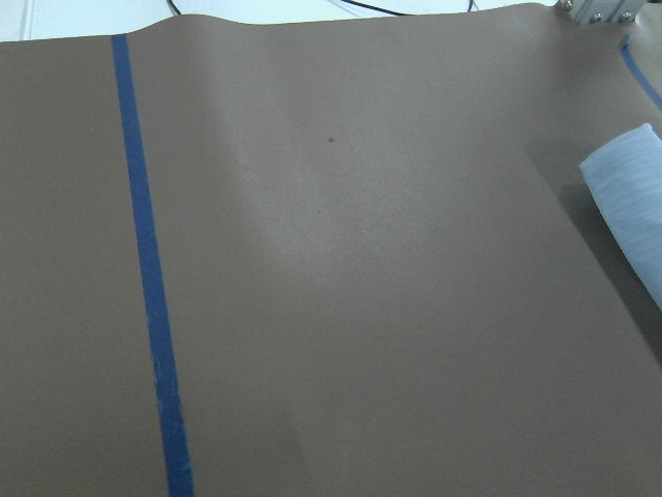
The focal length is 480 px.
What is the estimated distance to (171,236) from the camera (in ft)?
0.859

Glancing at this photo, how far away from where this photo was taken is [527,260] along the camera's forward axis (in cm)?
28.9

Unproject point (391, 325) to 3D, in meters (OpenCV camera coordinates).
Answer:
(0.032, 0.040, 0.256)

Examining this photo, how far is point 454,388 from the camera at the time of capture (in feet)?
0.803

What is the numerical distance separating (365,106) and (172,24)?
150mm

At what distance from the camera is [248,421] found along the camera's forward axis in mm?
222

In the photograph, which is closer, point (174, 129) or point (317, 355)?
point (317, 355)

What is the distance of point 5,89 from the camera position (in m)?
0.293

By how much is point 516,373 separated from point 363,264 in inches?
3.91

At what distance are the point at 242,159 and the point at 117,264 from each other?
9.6 cm

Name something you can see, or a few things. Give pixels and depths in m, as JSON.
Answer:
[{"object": "shirt", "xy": [632, 196], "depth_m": 0.290}]

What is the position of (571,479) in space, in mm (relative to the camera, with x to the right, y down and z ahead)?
(116, 110, 231)

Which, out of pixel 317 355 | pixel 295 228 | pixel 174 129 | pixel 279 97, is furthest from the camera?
pixel 279 97

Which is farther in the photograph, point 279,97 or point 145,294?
point 279,97

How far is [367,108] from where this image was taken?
1.090 feet

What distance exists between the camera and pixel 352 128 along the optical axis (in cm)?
32.1

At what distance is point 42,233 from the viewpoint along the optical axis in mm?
252

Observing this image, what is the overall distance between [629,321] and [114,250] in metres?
0.291
